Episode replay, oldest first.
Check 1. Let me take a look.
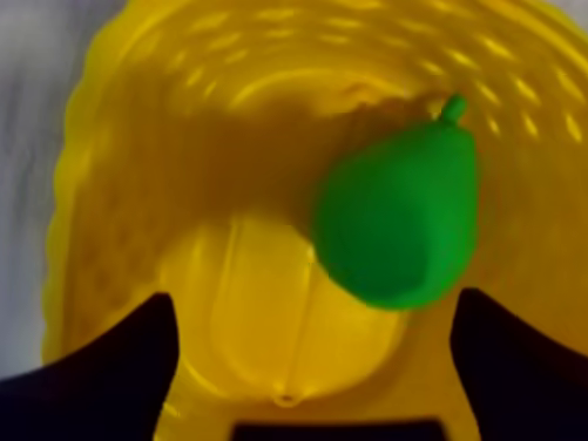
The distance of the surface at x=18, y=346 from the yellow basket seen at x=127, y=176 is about 14.9 cm.
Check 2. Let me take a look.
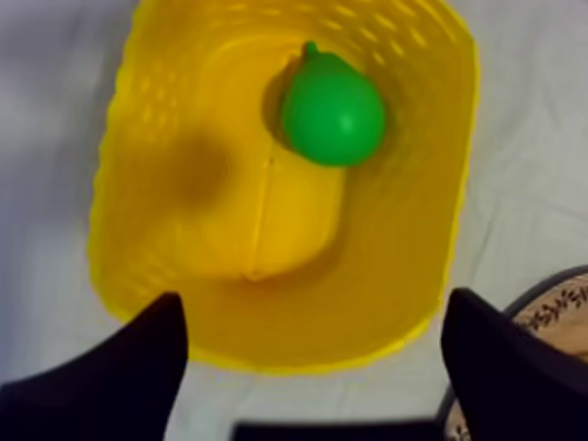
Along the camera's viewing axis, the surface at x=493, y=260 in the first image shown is 19.3 cm out.
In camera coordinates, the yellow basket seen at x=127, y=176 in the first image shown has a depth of 14.6 cm.
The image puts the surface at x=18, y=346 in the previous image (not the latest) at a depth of 21.5 cm.
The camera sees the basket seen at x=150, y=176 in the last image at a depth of 27.0 cm.
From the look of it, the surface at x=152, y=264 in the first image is 18.4 cm from the camera.
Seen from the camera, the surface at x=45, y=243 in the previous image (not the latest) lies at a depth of 20.5 cm.
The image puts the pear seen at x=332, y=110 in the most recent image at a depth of 26.3 cm.
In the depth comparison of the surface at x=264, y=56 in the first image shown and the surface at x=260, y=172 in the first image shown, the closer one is the surface at x=264, y=56 in the first image shown.
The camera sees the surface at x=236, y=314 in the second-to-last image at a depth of 22.0 cm.
